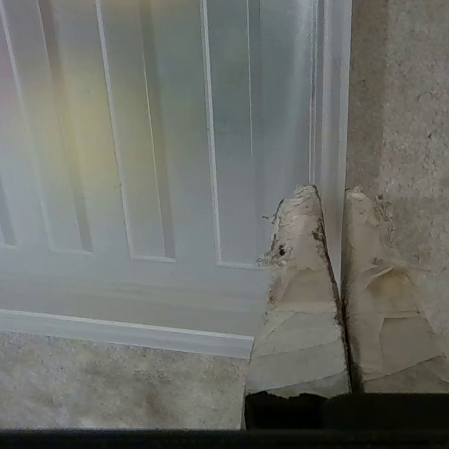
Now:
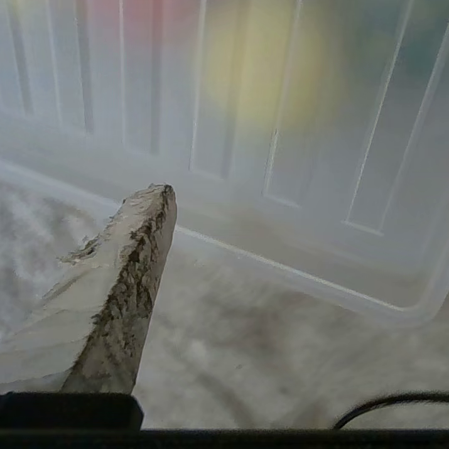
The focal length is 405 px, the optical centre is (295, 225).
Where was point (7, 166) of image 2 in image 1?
out of view
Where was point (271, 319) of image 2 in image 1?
[162, 382]
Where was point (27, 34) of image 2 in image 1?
out of view
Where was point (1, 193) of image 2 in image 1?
out of view
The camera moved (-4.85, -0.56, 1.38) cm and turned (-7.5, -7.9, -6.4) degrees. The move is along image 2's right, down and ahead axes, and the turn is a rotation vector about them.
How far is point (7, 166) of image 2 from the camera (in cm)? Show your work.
Match in image 1: out of view, so can't triangulate
Estimated depth ≈ 30.9 cm
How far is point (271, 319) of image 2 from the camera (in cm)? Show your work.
Match in image 1: (162, 382)
Lens distortion: small
Without the rotation = (162, 382) rotated by (7.5, 7.9, 6.4) degrees = (213, 308)
Disparity in x = 213 - 271 = -58 px
Pixels from centre = 213 - 295 = -82 px
Depth = (focal length * move right - pixels from centre * move ahead) / disparity = (405 * (-4.85) - (-82) * 1.38) / (-58) = (-1964.25 - (-113.16)) / (-58) = -1851.09 / (-58) = 31.9 cm
